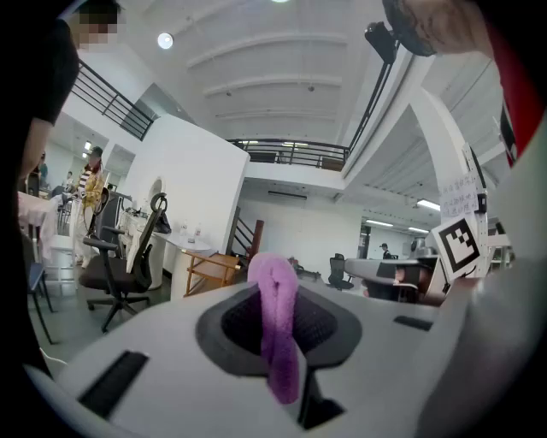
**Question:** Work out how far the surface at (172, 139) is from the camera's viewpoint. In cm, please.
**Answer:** 200 centimetres

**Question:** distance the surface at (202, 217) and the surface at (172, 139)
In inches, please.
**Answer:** 82 inches

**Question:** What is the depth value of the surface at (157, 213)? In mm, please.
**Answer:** 718 millimetres

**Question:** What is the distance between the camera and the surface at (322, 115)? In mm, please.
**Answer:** 3795 millimetres

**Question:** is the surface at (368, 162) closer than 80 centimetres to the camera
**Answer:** No

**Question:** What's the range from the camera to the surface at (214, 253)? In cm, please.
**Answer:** 130 centimetres

